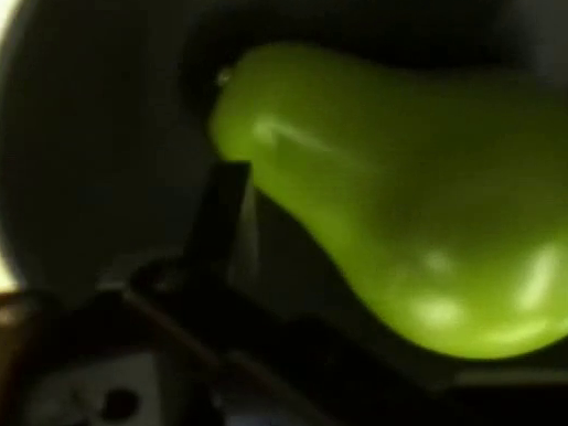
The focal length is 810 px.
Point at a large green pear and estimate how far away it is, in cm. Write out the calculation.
Location: (445, 172)
Opposite edges: (401, 335), (435, 72)
Apparent span = √((435 - 401)² + (335 - 72)²) = 265 px
True span ≈ 5.4 cm
Distance from the camera = focal length · true span / apparent span = 810 · 5.4 / 265 = 16.5 cm
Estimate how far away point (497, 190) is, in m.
0.149
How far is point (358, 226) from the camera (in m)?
0.157
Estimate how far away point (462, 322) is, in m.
0.151
